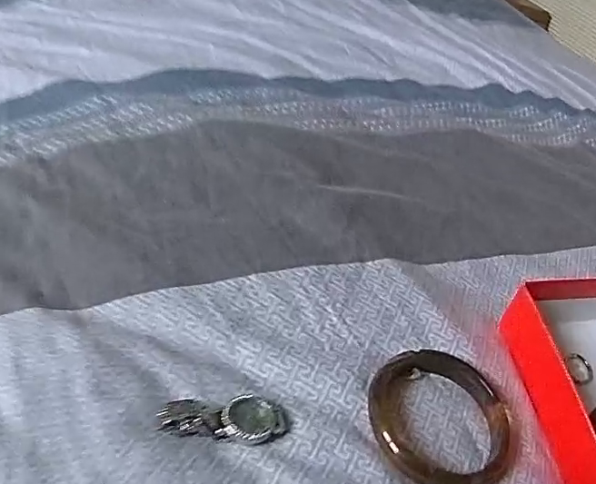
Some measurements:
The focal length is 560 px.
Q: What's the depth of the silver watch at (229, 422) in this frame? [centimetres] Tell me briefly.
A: Roughly 23.0 cm from the viewpoint.
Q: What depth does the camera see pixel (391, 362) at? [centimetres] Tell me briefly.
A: Maybe 26.9 cm.
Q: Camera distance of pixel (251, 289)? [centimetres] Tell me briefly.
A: Estimated at 29.5 cm.
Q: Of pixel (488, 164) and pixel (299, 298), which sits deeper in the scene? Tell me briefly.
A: Pixel (488, 164).
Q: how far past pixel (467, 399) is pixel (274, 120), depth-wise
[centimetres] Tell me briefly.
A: Something like 16.9 cm.
